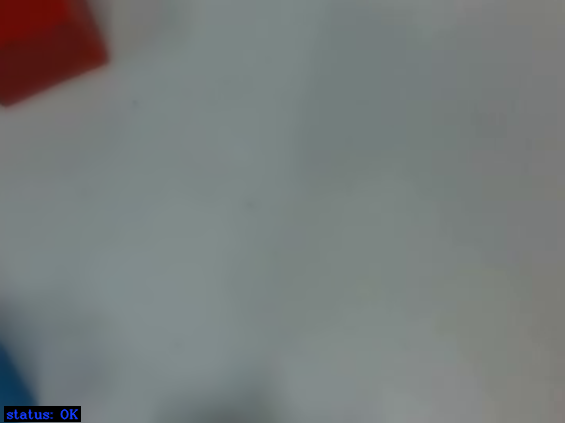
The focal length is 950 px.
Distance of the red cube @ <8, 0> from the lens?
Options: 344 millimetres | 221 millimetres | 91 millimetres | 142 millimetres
344 millimetres
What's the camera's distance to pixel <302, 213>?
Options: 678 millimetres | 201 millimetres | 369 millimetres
369 millimetres
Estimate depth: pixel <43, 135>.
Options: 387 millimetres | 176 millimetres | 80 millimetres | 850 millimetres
387 millimetres
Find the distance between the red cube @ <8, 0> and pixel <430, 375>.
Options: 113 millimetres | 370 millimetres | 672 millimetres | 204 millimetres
204 millimetres
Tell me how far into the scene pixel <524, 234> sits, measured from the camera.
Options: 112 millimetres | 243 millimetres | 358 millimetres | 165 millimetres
358 millimetres
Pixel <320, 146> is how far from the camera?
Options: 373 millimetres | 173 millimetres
373 millimetres
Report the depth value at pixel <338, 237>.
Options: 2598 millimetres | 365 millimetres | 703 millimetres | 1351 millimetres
365 millimetres
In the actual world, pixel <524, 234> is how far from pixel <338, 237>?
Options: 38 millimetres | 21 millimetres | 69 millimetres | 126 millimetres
69 millimetres
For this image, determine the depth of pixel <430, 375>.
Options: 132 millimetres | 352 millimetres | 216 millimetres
352 millimetres
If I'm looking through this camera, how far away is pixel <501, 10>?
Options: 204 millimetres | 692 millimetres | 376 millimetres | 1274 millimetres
376 millimetres
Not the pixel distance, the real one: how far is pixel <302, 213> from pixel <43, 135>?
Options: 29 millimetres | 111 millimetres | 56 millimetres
111 millimetres
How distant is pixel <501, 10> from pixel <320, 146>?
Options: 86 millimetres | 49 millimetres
86 millimetres
